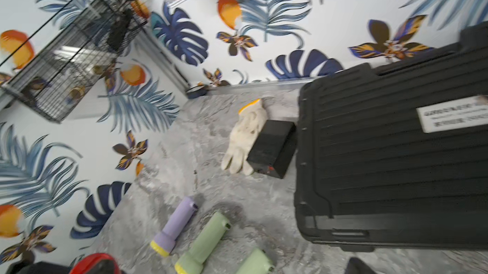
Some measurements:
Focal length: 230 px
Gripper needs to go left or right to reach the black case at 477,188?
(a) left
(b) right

(b) right

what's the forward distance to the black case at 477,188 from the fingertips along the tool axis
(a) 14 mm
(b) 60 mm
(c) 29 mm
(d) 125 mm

(d) 125 mm

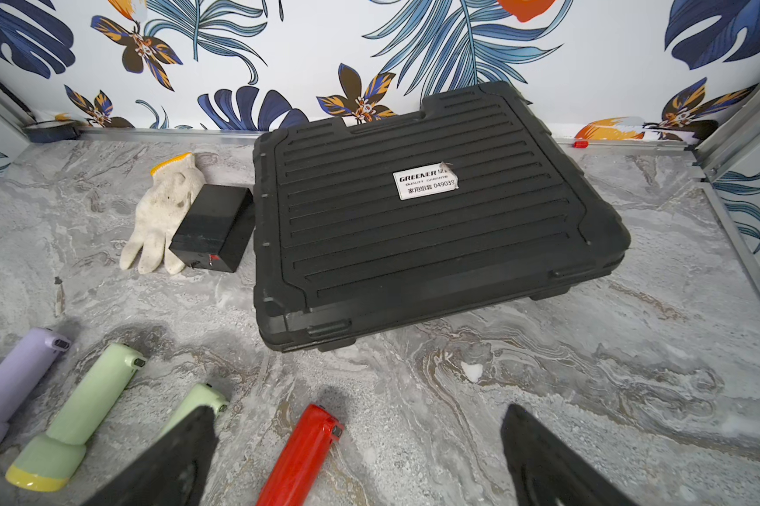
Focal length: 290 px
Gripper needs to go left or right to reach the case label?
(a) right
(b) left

(a) right

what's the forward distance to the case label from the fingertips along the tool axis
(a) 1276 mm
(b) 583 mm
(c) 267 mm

(c) 267 mm

